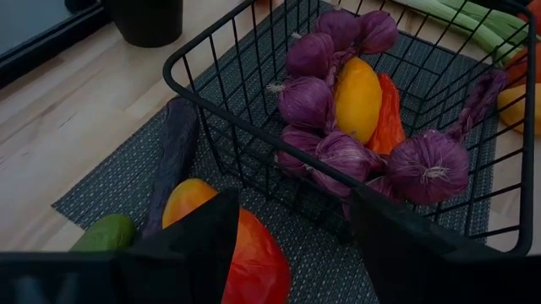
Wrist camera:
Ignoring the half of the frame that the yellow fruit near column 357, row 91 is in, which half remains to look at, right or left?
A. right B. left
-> B
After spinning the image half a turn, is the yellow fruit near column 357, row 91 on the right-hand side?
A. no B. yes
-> A
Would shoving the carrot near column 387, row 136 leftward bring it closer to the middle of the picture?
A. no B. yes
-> B
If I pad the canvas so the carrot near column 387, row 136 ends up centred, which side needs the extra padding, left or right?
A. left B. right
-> B
